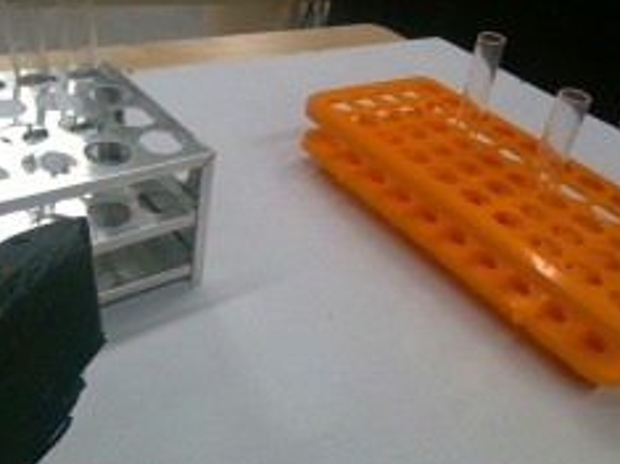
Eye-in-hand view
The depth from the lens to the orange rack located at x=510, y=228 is 29.9 cm.
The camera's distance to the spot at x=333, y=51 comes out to 58.6 cm.
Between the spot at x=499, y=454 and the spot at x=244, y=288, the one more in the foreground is the spot at x=499, y=454.
